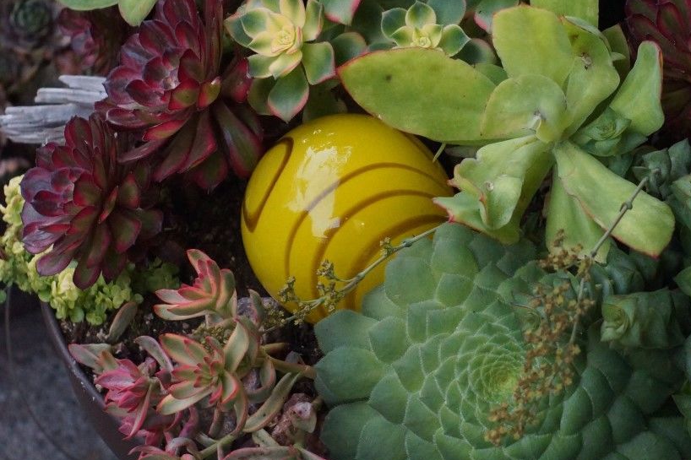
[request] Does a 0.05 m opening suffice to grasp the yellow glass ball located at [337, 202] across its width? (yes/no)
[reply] No
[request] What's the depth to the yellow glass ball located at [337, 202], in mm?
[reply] Somewhere near 1052 mm.
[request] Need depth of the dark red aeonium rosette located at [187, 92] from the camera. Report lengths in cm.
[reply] Its depth is about 106.9 cm.
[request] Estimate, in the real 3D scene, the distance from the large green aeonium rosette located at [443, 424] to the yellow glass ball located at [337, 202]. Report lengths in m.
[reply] Roughly 0.134 m in a straight line.
